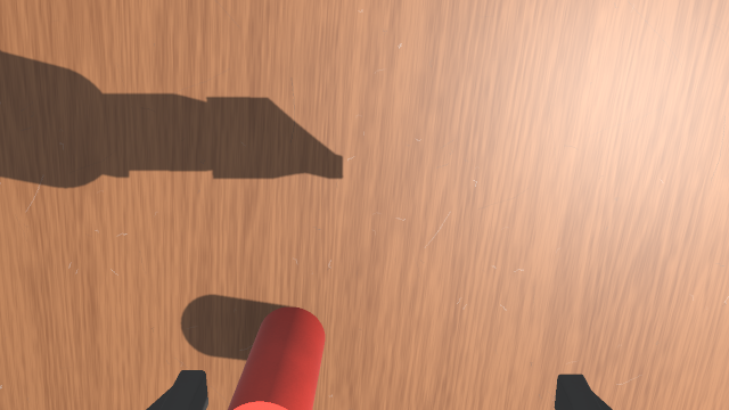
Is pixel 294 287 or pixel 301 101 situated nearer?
pixel 301 101

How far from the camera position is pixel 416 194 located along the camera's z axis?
0.303 metres

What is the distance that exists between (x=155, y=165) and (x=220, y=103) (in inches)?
1.75

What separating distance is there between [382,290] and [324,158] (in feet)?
0.238

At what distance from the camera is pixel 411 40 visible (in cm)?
28.2

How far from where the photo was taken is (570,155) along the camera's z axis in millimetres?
295

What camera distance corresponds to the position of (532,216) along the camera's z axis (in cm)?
30.5

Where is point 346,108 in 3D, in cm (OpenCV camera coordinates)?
(-0.8, -4.4, 29.2)

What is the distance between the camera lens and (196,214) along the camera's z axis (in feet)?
1.018

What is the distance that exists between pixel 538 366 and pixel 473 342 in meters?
0.036

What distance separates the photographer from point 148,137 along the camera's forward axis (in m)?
0.299

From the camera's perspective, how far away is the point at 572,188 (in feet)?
0.983

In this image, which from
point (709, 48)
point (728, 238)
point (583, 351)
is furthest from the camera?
point (583, 351)

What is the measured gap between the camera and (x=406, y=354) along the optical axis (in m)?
0.329

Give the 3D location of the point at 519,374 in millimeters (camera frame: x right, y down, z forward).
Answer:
(80, 87, 330)

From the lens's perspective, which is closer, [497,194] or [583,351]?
[497,194]

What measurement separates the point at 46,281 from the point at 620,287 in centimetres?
28.6
